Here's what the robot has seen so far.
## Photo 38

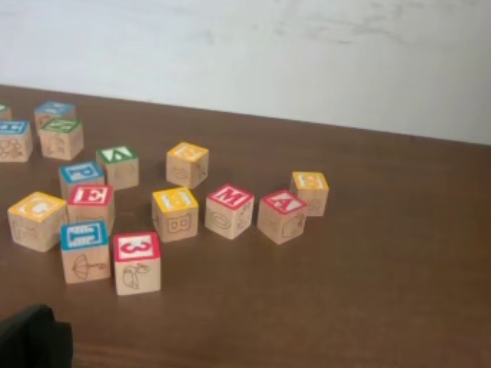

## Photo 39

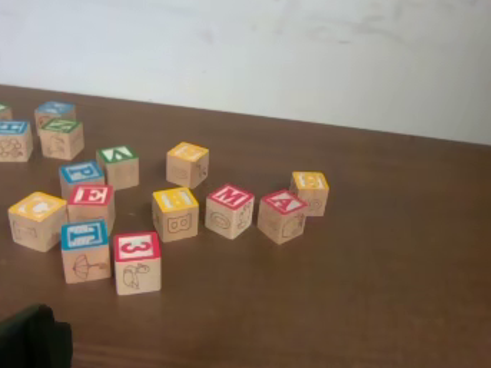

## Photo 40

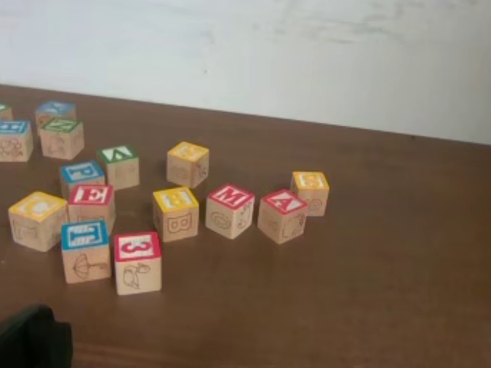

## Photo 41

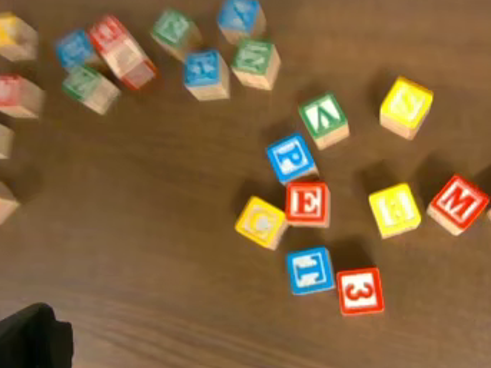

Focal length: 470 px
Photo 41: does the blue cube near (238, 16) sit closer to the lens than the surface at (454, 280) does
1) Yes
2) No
2
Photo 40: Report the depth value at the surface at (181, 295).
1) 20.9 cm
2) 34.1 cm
2
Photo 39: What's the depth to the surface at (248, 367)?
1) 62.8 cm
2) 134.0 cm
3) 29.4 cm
3
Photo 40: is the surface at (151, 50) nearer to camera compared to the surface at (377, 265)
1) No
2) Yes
1
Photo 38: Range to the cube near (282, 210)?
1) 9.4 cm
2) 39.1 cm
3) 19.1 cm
2
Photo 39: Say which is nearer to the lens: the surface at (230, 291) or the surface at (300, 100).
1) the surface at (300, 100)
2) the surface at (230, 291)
2
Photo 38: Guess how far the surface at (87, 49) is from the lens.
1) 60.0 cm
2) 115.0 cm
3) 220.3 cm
1
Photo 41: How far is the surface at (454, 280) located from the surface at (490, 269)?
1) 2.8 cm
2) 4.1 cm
1
